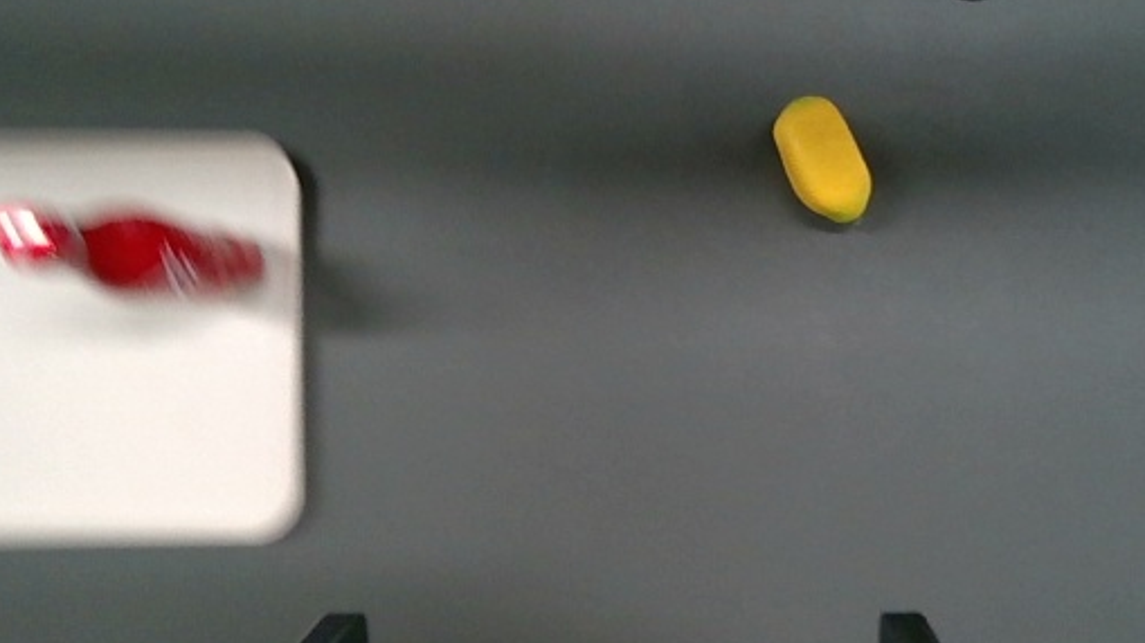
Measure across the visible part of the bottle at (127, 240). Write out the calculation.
Actual size ≈ 4.2 cm
Endpoints: (124, 291), (130, 212)
Size in pixels = √((130 − 124)² + (291 − 212)²) = 79 px
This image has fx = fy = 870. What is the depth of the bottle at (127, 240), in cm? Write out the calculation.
Distance from the camera = focal length × actual size ÷ size in pixels = 870 × 4.2 ÷ 79 = 46.3 cm
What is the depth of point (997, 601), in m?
0.584
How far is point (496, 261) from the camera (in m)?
0.588
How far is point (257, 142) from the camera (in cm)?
58.8
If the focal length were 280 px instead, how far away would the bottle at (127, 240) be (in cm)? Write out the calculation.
Distance from the camera = focal length × actual size ÷ size in pixels = 280 × 4.2 ÷ 79 = 14.9 cm
